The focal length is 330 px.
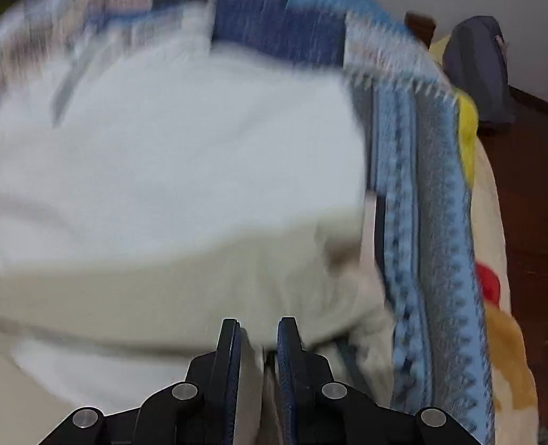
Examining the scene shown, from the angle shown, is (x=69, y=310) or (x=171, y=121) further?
(x=171, y=121)

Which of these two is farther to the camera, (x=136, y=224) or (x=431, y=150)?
(x=431, y=150)

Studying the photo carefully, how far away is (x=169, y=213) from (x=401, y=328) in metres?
0.151

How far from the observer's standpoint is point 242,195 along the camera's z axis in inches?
7.55

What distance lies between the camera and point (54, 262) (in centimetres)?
18.5

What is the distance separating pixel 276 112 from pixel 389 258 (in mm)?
131

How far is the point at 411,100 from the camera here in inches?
10.60

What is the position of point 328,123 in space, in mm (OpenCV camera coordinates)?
(40, -71, 226)

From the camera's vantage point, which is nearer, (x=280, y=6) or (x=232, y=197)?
(x=232, y=197)

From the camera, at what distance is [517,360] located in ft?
0.608

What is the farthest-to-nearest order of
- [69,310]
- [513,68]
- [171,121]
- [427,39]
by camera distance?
[513,68] > [427,39] > [171,121] > [69,310]

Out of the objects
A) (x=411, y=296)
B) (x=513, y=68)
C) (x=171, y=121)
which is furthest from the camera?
(x=513, y=68)

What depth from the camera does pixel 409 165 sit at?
243 mm

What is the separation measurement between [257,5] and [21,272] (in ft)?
1.356

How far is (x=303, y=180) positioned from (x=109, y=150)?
5.49 inches

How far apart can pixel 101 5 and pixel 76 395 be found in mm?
564

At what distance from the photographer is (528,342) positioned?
2.198 feet

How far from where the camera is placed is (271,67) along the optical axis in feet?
0.872

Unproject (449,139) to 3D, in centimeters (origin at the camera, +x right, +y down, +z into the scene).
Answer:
(15.8, -7.7, 25.8)

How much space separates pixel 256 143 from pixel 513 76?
1.606m

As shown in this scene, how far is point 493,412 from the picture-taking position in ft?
0.454

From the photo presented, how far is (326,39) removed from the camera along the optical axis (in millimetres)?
323

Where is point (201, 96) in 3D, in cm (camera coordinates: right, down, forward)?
(-5.4, -9.6, 23.1)
